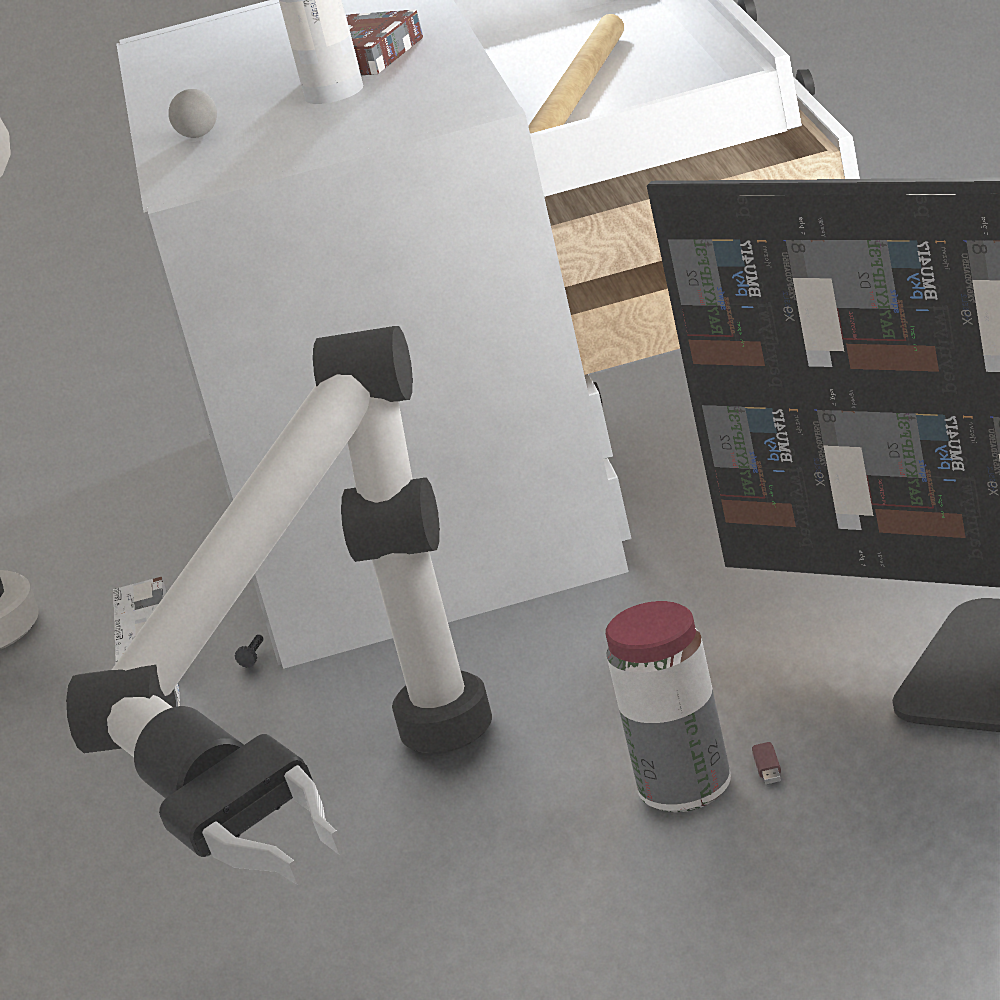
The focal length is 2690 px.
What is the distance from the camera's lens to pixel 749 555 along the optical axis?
2.115 meters

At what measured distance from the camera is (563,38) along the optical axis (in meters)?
2.550

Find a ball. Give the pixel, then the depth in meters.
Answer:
(192, 113), 2.237 meters

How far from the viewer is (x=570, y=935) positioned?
6.147 feet

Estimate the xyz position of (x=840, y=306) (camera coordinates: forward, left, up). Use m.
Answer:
(1.958, -0.248, 0.141)

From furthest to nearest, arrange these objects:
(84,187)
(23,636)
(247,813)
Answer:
(84,187) → (23,636) → (247,813)

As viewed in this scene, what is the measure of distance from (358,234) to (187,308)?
0.490 feet

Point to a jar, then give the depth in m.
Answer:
(667, 706), 1.930 m

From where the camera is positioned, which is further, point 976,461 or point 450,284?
point 450,284

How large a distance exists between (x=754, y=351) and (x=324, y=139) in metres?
0.416

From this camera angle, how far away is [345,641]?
230.1 centimetres

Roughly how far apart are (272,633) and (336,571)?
8.1 cm

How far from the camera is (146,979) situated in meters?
1.938

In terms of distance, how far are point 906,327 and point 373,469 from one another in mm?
415

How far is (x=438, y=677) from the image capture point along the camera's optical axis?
6.916ft

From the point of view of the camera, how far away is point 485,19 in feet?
8.554

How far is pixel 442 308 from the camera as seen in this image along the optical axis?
2.190 metres

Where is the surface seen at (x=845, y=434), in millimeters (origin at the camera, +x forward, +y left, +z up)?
(2012, -259, 49)

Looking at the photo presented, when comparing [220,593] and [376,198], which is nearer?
[220,593]
